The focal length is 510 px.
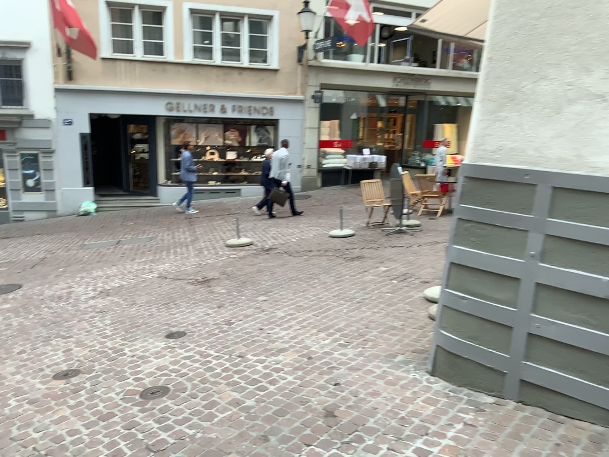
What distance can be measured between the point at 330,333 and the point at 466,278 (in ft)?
5.48

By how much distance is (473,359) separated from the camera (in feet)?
10.0

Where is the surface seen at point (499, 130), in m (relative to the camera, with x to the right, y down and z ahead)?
(1.16, -0.57, 2.94)

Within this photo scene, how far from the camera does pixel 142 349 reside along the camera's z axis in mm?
4289

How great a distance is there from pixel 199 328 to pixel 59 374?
4.14ft

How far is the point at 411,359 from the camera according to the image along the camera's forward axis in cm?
378

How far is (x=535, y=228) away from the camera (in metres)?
2.77

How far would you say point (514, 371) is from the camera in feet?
9.39

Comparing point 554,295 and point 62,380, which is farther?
point 62,380

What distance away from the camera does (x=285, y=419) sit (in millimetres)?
2990

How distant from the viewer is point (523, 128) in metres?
2.83

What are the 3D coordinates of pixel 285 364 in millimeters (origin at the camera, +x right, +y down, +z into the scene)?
(-106, 1019, 3814)

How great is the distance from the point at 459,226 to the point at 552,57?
3.49 feet

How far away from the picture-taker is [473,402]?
3.00 m

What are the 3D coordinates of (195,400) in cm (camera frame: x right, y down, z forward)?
(-68, 112, 331)

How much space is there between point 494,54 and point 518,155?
2.00 ft

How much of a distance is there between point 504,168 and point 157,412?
8.39 ft

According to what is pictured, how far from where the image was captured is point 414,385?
10.9 feet

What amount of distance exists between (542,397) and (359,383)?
44.5 inches
